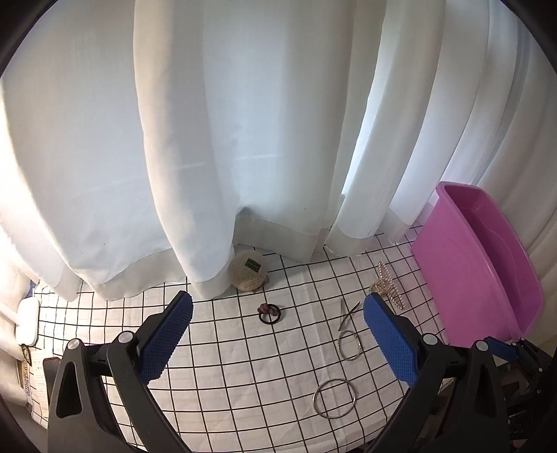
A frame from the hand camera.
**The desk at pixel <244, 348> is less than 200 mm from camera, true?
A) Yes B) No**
B) No

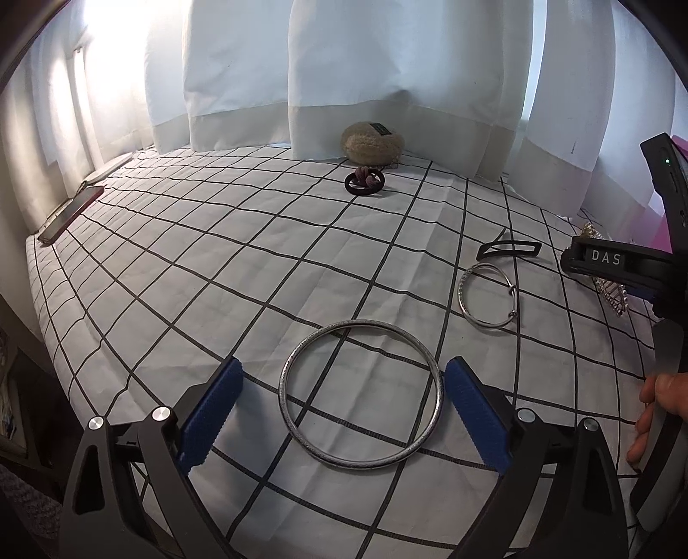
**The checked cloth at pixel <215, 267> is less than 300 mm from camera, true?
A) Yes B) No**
A) Yes

